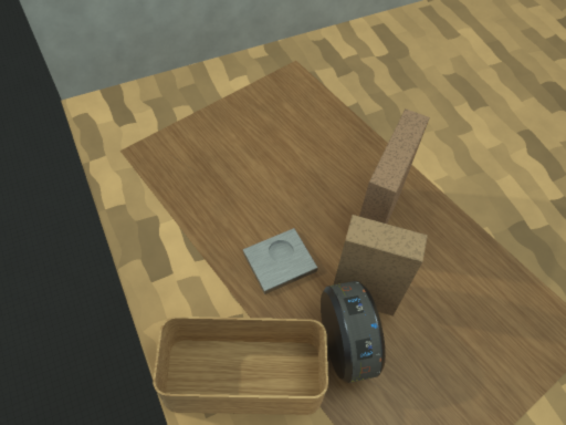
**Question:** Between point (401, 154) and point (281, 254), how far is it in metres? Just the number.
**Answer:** 0.166

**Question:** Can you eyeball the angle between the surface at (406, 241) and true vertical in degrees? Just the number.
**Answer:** 90

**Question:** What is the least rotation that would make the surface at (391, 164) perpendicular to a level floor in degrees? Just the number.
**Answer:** 90

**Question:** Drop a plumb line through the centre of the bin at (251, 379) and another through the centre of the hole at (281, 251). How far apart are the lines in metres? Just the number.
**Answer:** 0.131

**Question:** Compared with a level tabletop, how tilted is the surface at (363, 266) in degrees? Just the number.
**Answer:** 90

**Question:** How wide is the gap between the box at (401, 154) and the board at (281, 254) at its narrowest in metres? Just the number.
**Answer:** 0.040

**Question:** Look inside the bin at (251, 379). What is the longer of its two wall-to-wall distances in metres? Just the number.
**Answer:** 0.139

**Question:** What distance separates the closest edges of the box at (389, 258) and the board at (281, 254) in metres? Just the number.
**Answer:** 0.020

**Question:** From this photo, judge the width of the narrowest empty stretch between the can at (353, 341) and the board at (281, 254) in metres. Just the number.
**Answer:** 0.044

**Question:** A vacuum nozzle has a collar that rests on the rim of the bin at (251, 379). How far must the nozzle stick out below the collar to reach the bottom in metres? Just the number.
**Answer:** 0.056

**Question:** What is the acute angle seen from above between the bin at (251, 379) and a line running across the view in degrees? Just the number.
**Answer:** 0

